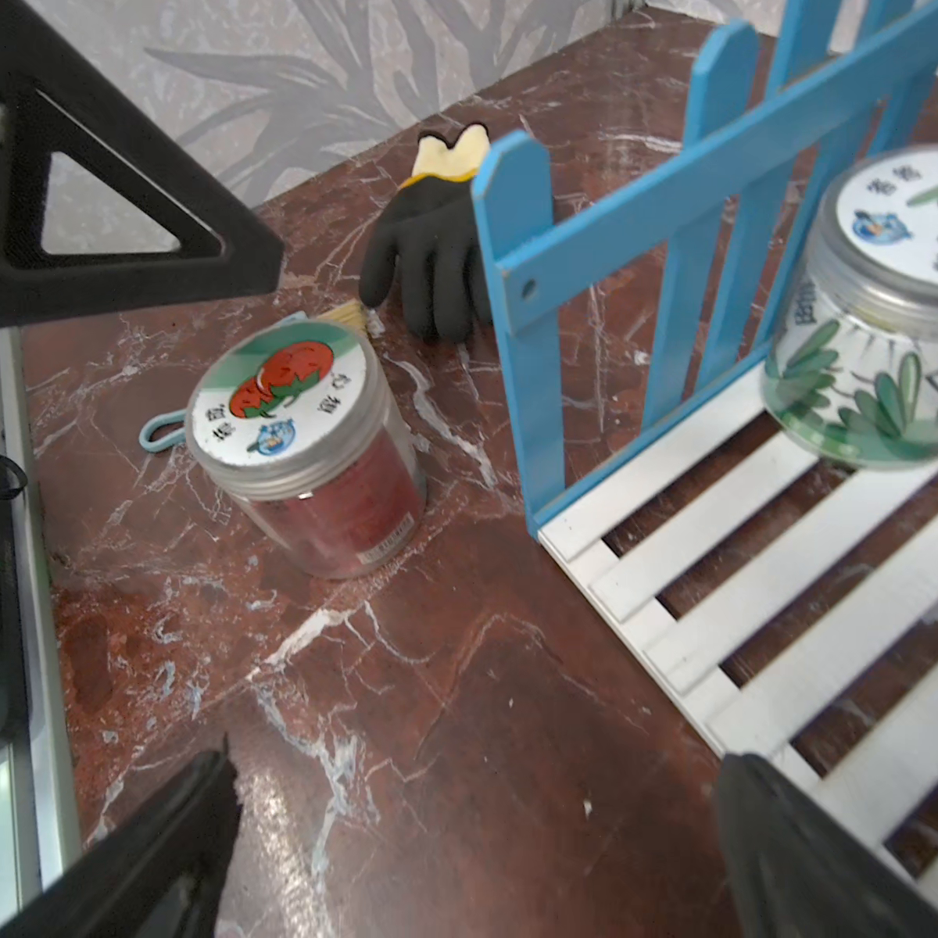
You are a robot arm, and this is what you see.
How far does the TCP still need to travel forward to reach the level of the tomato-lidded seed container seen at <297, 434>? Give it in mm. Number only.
124
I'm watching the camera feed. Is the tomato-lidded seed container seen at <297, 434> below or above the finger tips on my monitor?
above
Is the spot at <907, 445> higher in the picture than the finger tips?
yes
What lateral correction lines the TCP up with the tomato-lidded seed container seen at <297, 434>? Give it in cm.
7.0 left
